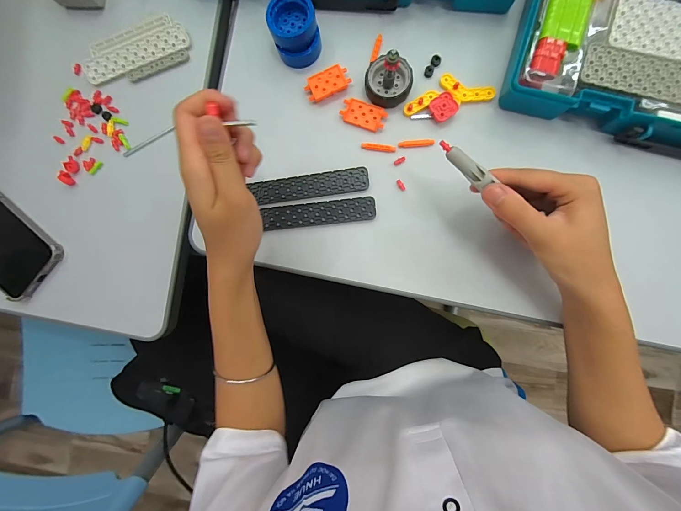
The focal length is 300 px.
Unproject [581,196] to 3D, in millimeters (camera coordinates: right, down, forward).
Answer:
(186, -46, 234)

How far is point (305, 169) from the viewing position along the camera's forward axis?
335mm

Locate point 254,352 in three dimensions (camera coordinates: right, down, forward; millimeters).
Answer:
(-87, 98, 307)

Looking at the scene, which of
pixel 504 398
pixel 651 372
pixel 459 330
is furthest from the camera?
pixel 651 372

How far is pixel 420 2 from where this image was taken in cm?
33.2

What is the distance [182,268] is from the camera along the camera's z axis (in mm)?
359

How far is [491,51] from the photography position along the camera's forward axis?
12.75 inches

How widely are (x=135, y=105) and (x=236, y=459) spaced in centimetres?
40.2

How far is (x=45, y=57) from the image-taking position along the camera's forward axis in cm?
36.2

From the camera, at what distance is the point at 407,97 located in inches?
12.97

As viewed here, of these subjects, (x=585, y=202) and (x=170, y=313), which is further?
(x=170, y=313)

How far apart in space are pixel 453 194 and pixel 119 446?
1333 mm

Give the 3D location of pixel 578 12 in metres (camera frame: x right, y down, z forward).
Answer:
(0.219, -0.224, 0.280)

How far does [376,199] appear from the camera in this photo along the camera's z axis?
330mm

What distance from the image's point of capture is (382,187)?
32.9cm

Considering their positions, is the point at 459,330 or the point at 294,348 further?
the point at 459,330

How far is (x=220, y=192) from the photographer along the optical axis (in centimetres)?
22.3

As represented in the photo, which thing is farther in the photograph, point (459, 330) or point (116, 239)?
point (459, 330)

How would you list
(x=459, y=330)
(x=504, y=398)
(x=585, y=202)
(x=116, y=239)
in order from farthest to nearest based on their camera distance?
(x=459, y=330), (x=116, y=239), (x=504, y=398), (x=585, y=202)

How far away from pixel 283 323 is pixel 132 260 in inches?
8.41

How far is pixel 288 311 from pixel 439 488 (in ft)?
0.68

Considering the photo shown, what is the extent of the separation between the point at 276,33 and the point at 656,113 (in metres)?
0.37

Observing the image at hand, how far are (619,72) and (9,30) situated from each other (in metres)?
0.66
